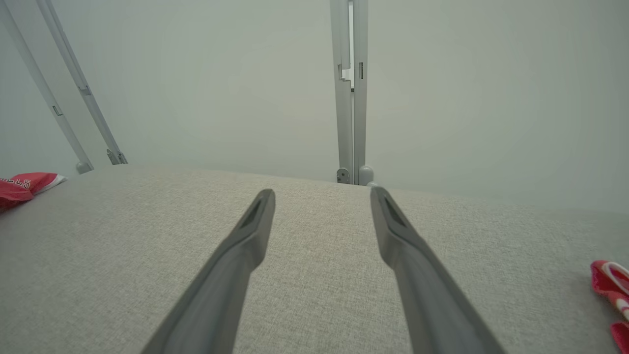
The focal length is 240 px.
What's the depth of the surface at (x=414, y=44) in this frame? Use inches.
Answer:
19.3in
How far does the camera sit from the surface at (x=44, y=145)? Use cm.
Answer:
79.1cm
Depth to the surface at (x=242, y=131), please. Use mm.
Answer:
737mm
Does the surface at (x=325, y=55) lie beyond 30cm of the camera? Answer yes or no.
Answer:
yes
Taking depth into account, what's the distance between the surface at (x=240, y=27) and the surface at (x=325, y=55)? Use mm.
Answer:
228mm
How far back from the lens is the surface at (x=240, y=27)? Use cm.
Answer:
58.4cm
